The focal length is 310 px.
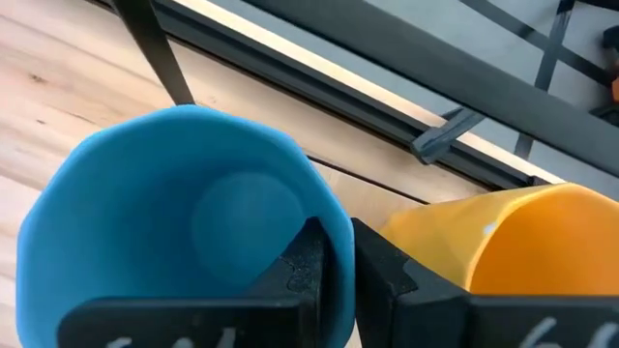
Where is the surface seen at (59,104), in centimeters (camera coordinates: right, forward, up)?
(-16.9, 21.0, 4.9)

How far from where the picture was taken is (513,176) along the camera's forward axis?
0.258 metres

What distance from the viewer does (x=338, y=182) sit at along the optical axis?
7.77 inches

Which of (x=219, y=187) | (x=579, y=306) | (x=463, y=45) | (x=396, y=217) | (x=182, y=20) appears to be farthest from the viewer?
(x=463, y=45)

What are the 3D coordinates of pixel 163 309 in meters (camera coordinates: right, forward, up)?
(-0.016, 0.034, -0.015)

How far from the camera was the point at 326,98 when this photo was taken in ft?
0.770

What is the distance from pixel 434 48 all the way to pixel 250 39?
19.3cm

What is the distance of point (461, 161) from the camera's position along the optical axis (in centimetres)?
25.0

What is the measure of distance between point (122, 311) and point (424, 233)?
0.129m

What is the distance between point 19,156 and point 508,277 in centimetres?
30.1

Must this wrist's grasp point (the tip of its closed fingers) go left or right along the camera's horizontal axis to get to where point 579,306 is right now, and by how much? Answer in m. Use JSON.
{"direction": "right", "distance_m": 0.020}

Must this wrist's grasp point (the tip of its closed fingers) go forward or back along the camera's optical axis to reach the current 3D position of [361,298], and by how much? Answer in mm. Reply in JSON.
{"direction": "back", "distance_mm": 24}

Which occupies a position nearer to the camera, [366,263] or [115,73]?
[366,263]

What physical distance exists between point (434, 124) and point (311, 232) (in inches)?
7.77

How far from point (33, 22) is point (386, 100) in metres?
0.255

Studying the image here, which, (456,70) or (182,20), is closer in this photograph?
(456,70)

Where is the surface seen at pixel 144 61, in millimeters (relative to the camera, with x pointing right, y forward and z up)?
(-118, 224, 83)

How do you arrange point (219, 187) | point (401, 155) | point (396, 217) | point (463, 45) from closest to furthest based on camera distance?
point (219, 187)
point (396, 217)
point (401, 155)
point (463, 45)

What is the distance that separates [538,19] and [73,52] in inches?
71.07

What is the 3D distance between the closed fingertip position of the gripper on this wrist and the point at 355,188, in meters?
0.093

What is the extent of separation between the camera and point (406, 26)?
6.1 centimetres

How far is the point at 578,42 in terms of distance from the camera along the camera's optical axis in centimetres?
144.1

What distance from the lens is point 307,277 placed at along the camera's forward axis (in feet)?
0.213

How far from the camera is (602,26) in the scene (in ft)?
4.845

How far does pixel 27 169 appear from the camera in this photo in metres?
0.203

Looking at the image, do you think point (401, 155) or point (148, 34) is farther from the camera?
point (401, 155)

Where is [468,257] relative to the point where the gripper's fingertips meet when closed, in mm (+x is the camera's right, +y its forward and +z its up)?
(42, -7, -8)
